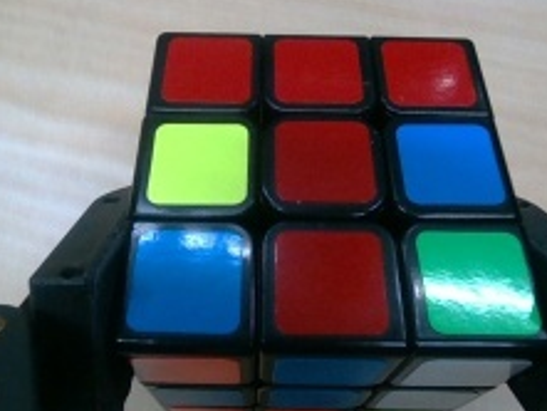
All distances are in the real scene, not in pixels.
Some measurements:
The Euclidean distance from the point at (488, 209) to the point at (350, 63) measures 0.031 m.
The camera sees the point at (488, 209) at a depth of 0.074 m.
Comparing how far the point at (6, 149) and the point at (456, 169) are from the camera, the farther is the point at (6, 149).
